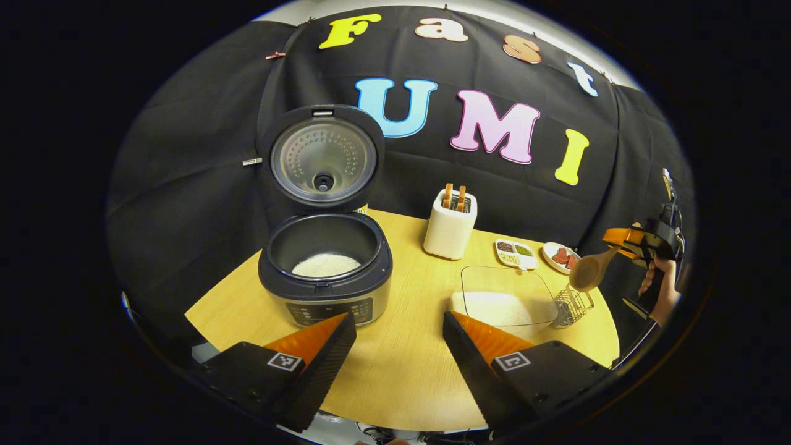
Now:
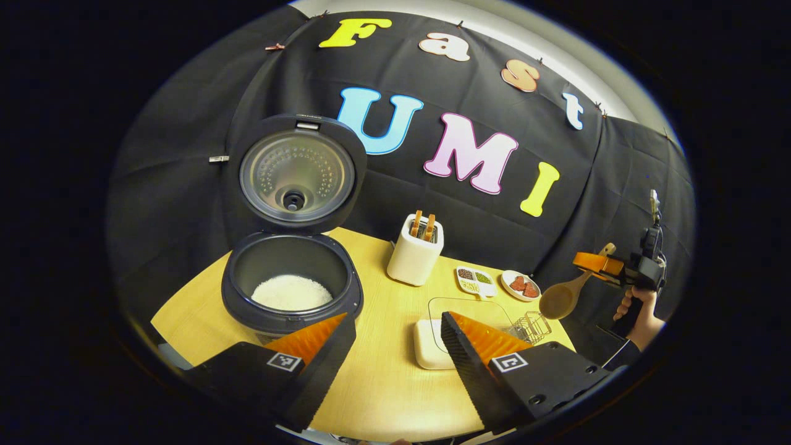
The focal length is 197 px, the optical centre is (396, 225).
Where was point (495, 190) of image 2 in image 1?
[527, 160]
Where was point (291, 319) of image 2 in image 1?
[320, 285]
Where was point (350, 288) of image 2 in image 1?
[379, 255]
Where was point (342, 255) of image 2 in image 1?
[372, 227]
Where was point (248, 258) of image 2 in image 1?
[285, 240]
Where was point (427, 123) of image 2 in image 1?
[446, 102]
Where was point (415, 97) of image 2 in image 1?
[427, 79]
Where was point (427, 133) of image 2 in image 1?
[447, 111]
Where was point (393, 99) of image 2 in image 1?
[406, 84]
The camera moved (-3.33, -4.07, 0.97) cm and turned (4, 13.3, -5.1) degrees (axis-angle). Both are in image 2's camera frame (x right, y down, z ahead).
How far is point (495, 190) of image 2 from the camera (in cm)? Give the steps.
In image 1: (527, 160)
Lens distortion: too large to triangulate
Depth by eye: about 77.1 cm
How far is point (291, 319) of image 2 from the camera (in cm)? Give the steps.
In image 1: (320, 285)
Lens distortion: too large to triangulate
Depth by eye: about 20.3 cm
